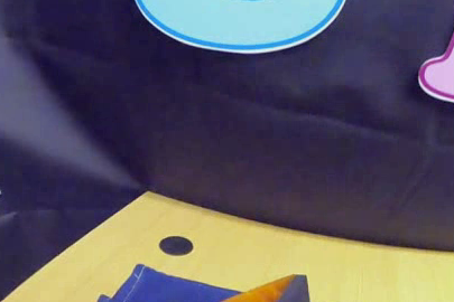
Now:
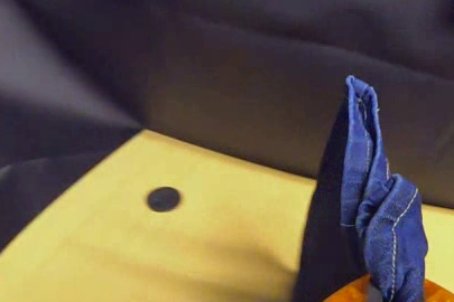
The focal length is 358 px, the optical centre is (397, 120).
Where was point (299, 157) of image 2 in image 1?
[289, 210]
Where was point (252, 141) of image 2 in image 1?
[251, 198]
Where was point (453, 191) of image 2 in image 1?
[419, 232]
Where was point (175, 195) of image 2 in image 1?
[182, 244]
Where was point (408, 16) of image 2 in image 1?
[380, 92]
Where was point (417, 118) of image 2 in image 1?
[389, 170]
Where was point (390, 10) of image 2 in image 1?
[367, 88]
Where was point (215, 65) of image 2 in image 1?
[227, 131]
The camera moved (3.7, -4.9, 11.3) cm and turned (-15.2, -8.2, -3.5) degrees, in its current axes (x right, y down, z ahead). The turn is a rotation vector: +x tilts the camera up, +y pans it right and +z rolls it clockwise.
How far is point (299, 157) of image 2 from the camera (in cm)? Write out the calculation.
In image 1: (289, 210)
Lens distortion: too large to triangulate
Depth by eye ~ 46.4 cm
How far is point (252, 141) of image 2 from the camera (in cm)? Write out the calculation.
In image 1: (251, 198)
Lens distortion: too large to triangulate
Depth by eye ~ 45.2 cm
